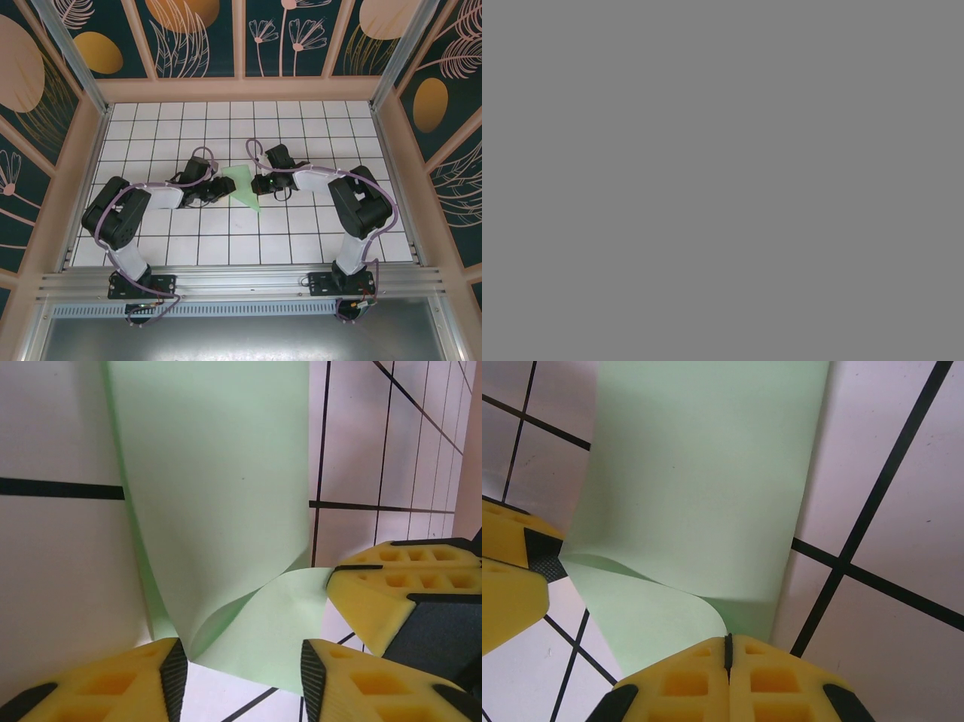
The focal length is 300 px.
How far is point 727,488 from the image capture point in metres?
0.114

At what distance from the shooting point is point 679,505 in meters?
0.125

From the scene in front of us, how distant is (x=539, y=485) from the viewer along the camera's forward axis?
0.173m

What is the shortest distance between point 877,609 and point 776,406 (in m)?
0.076

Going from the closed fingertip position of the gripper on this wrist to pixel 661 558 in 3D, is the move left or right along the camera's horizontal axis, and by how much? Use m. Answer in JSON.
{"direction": "left", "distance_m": 0.029}

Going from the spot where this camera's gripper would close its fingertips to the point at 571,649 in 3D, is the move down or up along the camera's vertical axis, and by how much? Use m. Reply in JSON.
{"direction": "down", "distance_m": 0.022}

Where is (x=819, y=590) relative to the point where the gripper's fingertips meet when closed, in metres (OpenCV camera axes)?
(0.030, -0.019, 0.006)

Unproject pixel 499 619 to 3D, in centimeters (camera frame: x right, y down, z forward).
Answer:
(-6.8, 2.3, 8.9)

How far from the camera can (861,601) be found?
0.093 meters

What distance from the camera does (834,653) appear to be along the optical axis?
98 millimetres

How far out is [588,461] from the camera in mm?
152

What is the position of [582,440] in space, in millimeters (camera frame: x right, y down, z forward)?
(-73, -55, 154)

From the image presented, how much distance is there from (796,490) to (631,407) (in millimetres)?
89

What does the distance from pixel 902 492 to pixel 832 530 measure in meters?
0.023

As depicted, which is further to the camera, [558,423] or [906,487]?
[558,423]

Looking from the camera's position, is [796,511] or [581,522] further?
[581,522]

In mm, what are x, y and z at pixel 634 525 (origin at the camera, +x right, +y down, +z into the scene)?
(-40, -9, 136)

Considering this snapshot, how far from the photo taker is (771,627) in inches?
4.23

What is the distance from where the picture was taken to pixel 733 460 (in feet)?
0.371

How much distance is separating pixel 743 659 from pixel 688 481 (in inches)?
2.98

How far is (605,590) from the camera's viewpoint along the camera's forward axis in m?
0.143

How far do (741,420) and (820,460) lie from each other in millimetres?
34

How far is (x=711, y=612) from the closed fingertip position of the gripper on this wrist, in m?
0.026

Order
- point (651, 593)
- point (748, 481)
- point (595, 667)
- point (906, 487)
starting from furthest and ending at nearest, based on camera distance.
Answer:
point (595, 667) > point (651, 593) > point (748, 481) > point (906, 487)

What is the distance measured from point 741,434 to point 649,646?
0.098m

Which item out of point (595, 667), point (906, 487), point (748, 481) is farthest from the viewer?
point (595, 667)

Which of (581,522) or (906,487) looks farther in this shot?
(581,522)
